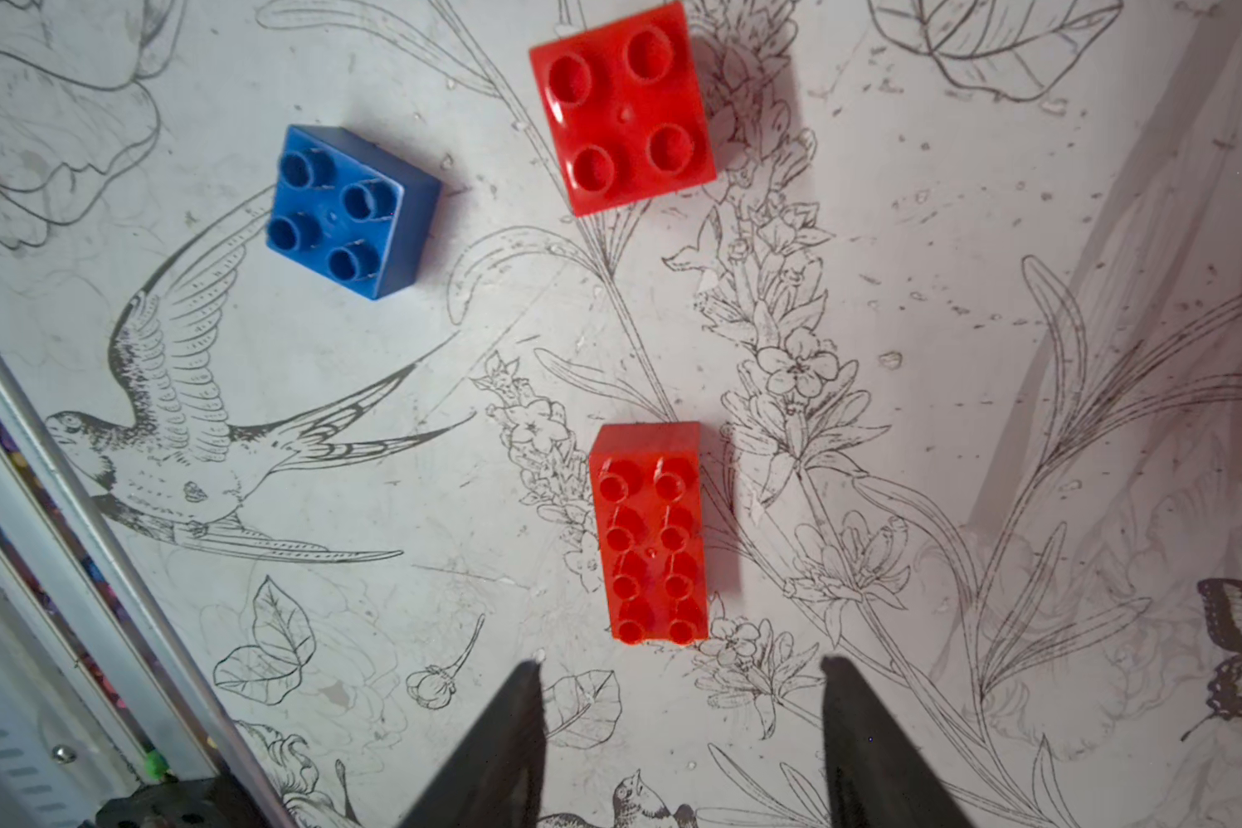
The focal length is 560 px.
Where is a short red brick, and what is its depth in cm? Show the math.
Position in the image: (622, 109)
Edges: (552, 132), (700, 90)
Size in pixels = √((700 − 552)² + (132 − 90)²) = 154 px
Actual size ≈ 3.1 cm
Distance = focal length × actual size / size in pixels = 560 × 3.1 / 154 = 11.3 cm
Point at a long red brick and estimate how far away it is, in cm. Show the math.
Position in the image: (651, 533)
Edges: (643, 424), (654, 641)
Size in pixels = √((654 − 643)² + (641 − 424)²) = 217 px
Actual size ≈ 6.7 cm
Distance = focal length × actual size / size in pixels = 560 × 6.7 / 217 = 17.3 cm
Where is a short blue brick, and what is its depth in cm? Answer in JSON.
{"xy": [348, 213], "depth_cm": 13.9}
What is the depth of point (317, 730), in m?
0.24
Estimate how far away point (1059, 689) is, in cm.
19.9
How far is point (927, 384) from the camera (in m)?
0.17
